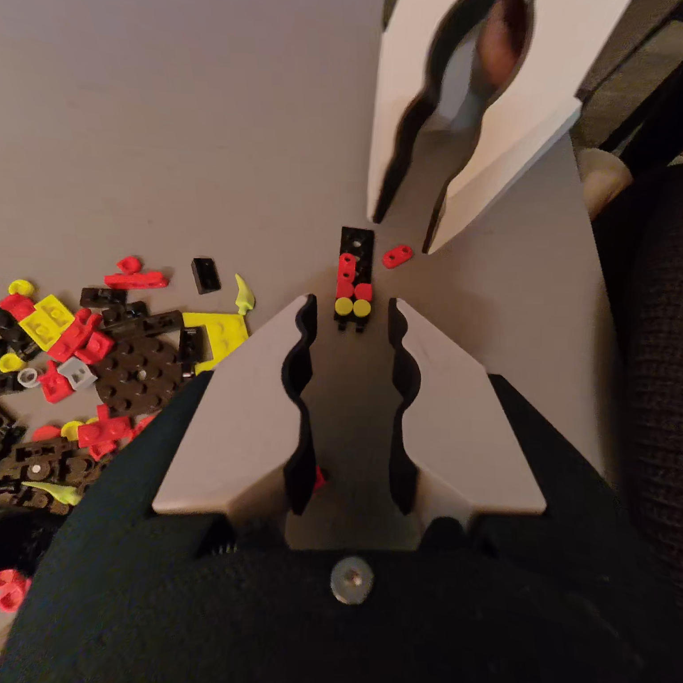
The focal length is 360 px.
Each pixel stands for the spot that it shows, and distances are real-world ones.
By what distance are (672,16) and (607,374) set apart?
13.9cm

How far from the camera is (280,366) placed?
0.097 meters

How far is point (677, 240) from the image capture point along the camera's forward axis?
0.153 meters

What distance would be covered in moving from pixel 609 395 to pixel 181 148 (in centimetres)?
24.6

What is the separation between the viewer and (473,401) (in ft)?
0.276

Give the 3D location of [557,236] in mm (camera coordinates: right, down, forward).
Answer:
(119, -58, 191)

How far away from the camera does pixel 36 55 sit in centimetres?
19.0

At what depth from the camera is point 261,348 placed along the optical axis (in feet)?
0.342

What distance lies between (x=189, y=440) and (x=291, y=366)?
0.032m

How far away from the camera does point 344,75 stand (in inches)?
8.17

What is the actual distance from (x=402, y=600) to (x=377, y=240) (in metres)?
0.158

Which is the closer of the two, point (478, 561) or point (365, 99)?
point (478, 561)

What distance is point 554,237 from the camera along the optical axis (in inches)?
7.52

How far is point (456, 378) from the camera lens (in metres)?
0.091

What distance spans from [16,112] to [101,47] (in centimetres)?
5.7

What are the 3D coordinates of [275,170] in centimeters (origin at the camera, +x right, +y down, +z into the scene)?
(-3.4, -8.9, 18.6)

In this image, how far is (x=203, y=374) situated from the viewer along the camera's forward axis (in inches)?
3.75

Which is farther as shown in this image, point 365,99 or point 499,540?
point 365,99

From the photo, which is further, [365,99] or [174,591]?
[365,99]

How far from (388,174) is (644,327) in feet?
0.411

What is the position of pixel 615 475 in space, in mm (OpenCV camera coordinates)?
(125, 61, 159)
